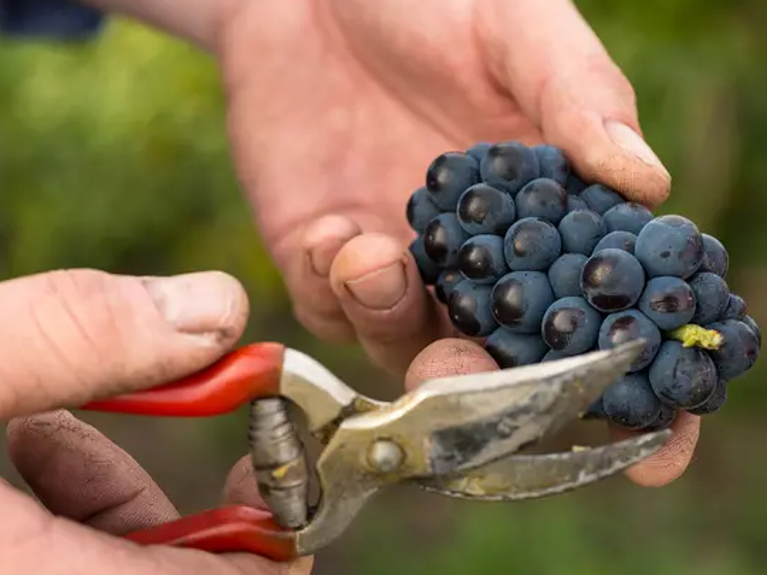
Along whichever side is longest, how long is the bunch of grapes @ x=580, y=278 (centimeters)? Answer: Around 10.6cm.
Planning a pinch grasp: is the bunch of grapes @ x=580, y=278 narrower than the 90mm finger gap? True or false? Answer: True.
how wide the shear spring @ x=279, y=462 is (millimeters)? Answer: Around 13mm.
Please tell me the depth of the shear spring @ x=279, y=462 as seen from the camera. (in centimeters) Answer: Around 39.9cm.
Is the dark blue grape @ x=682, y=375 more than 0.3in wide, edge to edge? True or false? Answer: True.
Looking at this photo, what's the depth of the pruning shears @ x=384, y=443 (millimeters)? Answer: Around 402mm.
